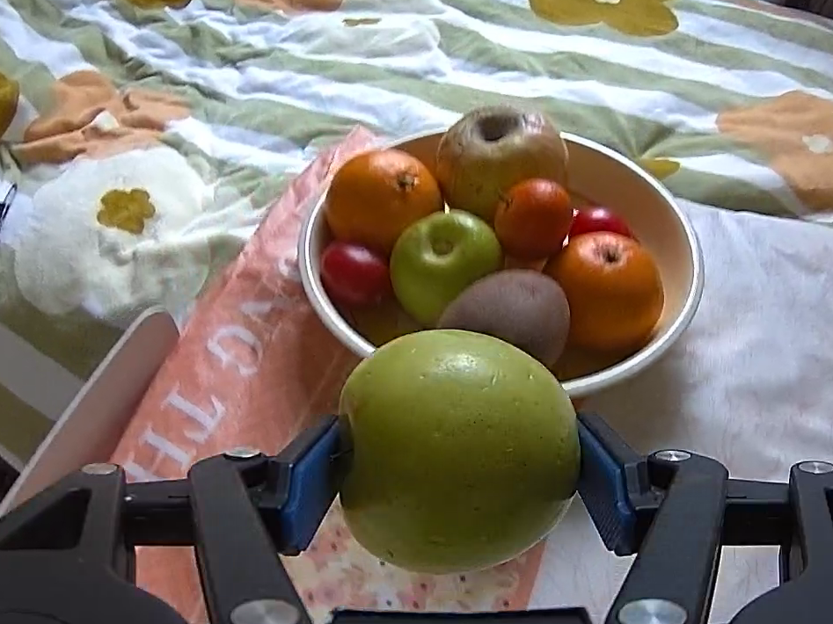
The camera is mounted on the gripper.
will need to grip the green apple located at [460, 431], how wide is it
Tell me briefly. Around 45 mm, I'd say.
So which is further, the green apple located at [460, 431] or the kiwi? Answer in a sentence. The kiwi, it's more distant.
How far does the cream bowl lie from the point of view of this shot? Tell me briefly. 377 mm.
